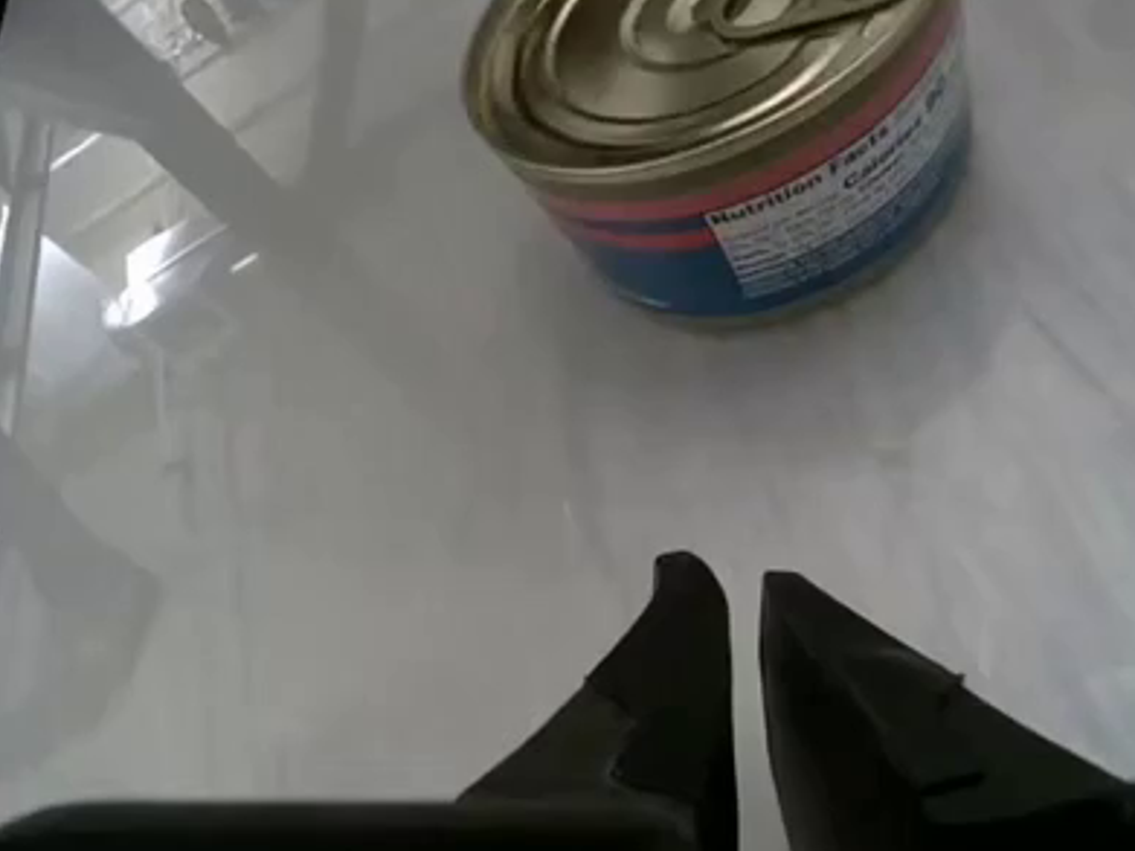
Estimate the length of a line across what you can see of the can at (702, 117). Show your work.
Physical span: about 8.1 cm
Edge pixels: (471, 117), (968, 117)
Apparent span = 968 - 471 = 497 px
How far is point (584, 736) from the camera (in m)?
0.066
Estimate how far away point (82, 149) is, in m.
0.330
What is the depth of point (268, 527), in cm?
19.0
